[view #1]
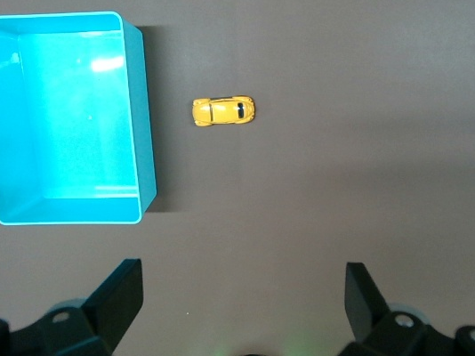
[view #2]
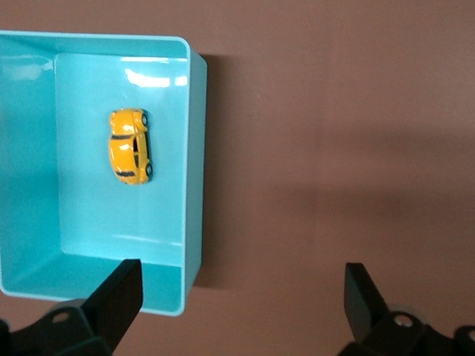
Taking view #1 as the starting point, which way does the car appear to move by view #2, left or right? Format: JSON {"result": "left"}
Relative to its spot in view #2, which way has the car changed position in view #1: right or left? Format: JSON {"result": "right"}
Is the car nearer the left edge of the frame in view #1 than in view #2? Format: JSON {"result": "no"}
